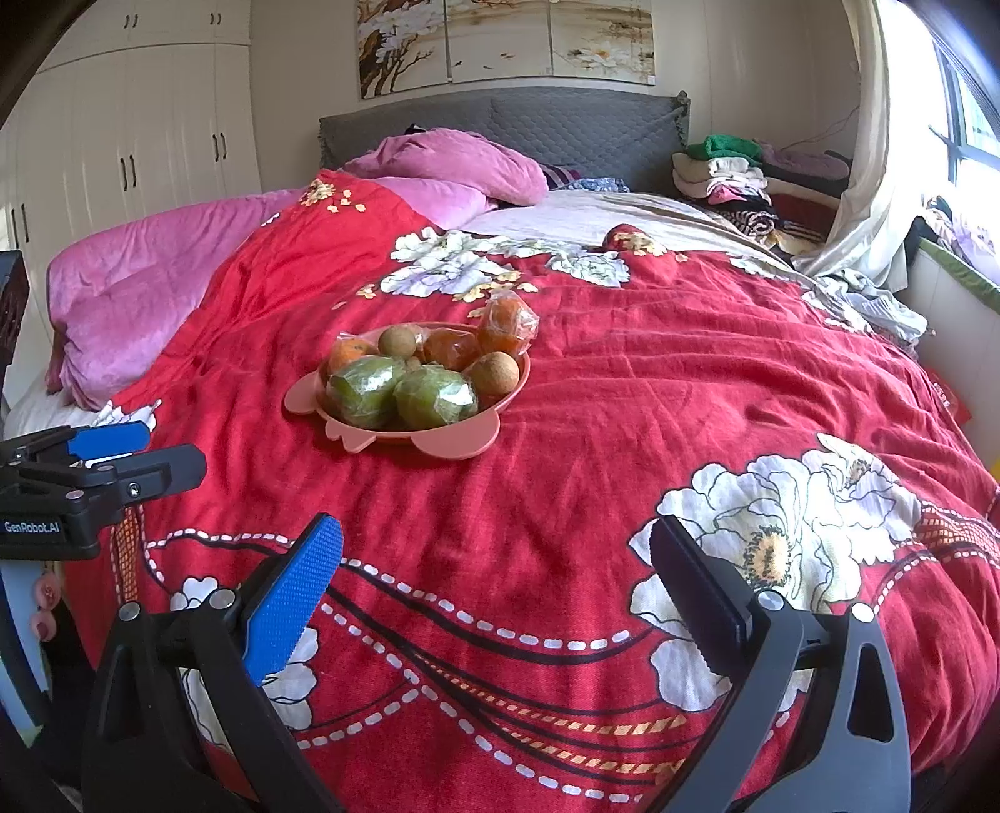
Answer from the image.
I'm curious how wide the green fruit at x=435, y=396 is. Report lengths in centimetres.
around 4.3 centimetres
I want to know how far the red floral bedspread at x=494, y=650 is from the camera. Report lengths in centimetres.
around 11.9 centimetres
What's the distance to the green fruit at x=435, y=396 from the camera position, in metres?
around 0.206 metres
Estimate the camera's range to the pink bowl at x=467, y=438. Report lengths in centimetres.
around 19.5 centimetres
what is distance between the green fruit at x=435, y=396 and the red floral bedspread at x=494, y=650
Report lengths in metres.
around 0.132 metres
